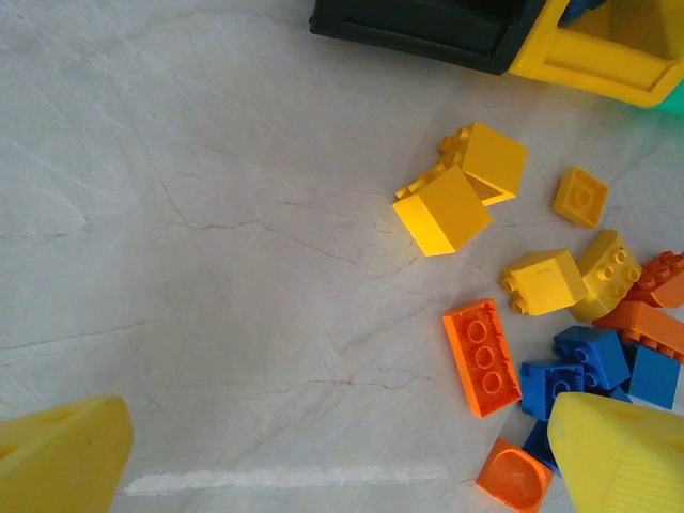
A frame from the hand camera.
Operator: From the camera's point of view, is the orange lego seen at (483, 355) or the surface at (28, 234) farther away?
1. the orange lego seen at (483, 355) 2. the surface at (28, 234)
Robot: 1.
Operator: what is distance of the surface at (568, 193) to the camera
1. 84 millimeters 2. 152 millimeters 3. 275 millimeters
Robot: 3.
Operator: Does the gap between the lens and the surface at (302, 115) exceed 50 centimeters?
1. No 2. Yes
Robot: 1.
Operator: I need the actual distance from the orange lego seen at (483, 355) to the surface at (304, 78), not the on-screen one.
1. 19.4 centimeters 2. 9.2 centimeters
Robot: 1.
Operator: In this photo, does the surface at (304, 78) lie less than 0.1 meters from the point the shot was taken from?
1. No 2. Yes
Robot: 1.
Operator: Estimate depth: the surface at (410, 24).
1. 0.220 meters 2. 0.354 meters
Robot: 1.
